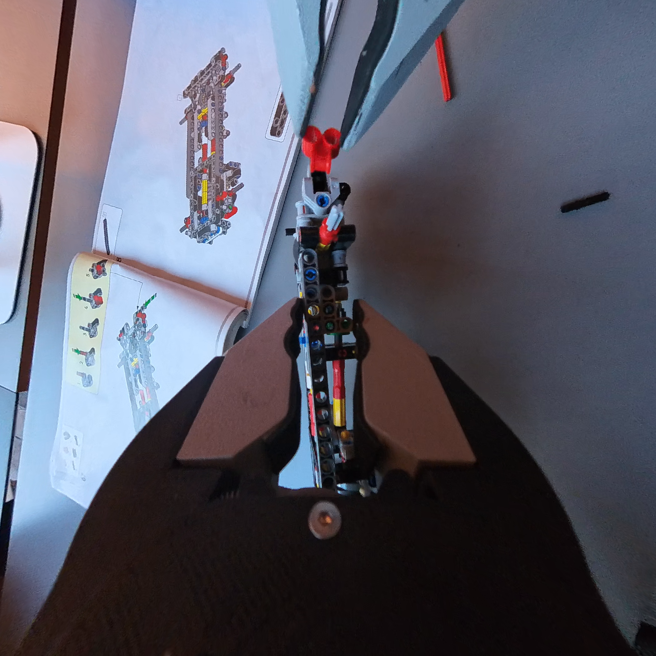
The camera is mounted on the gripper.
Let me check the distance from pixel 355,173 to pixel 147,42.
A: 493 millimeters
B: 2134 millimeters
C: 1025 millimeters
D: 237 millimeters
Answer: D
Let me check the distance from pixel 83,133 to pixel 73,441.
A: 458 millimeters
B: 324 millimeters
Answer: B
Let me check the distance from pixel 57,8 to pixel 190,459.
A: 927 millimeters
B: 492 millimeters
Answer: B
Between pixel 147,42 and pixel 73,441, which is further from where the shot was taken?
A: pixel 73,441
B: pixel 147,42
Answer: A
